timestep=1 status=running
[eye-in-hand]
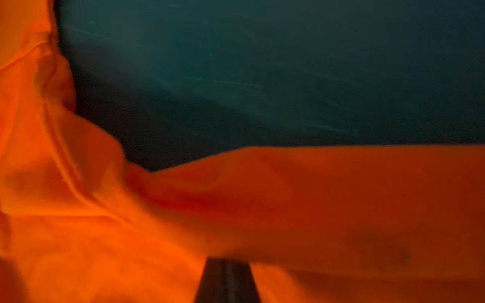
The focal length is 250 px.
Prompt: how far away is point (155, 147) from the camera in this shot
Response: 12.0 centimeters

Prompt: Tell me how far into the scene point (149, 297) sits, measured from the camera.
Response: 12.3 centimeters

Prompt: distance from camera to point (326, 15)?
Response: 9.1 centimeters

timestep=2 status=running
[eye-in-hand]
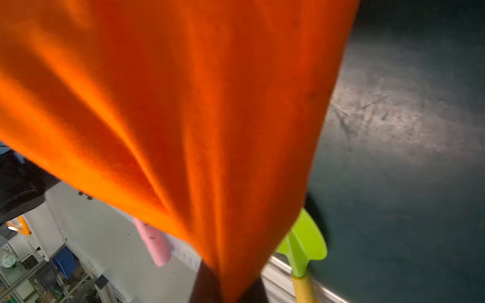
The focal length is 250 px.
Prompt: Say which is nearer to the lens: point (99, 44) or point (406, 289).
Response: point (99, 44)

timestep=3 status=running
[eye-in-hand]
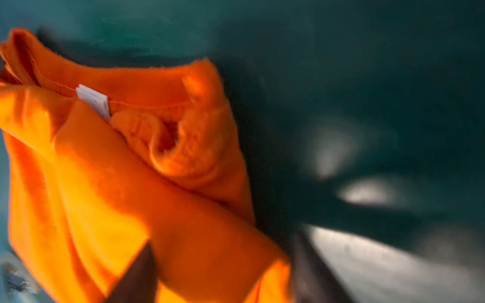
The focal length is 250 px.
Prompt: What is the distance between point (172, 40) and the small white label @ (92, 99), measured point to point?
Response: 5.5 centimeters

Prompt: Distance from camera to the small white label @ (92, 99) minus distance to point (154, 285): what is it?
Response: 2.6 centimeters

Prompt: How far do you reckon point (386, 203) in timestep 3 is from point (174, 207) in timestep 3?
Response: 7.1 centimeters

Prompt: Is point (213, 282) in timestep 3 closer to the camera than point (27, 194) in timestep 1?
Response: yes

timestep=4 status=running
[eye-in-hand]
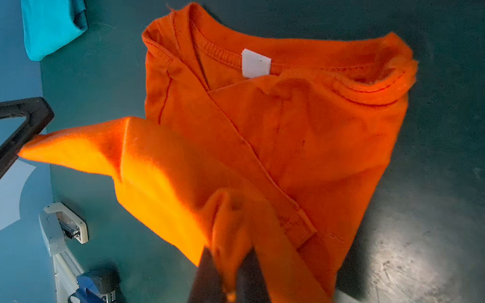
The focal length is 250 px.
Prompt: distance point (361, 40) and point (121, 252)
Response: 44.3 centimeters

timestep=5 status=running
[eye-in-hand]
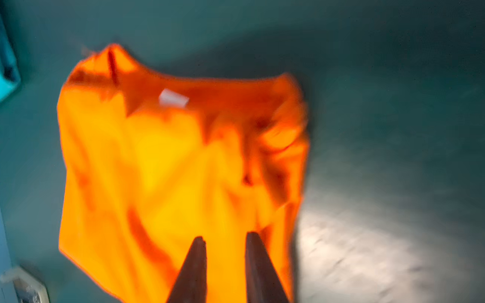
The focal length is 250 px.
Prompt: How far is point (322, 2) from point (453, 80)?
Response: 6.6 centimeters

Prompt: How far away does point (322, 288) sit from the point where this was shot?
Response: 17.6 centimeters

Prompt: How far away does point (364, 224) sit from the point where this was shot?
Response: 15.1 centimeters

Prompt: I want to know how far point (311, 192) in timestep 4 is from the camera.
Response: 18.5 centimeters

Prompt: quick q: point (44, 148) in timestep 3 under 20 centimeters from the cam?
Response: yes

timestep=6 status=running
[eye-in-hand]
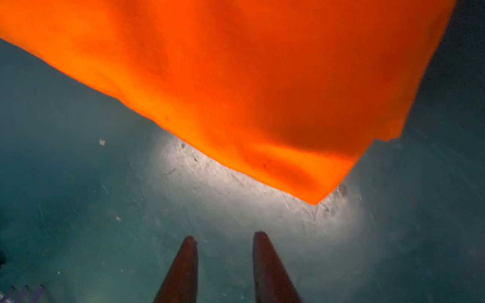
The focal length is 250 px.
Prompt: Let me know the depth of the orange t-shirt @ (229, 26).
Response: 9.9 centimeters

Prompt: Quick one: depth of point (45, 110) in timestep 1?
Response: 10.7 centimeters

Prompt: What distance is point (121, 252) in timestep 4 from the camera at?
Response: 42.6 centimeters

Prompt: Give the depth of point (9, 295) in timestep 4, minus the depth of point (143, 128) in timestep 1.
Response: 51.5 centimeters

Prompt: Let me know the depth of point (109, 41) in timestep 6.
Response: 10.3 centimeters

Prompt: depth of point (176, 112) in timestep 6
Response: 11.6 centimeters

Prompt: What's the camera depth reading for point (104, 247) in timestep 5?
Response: 23.3 centimeters

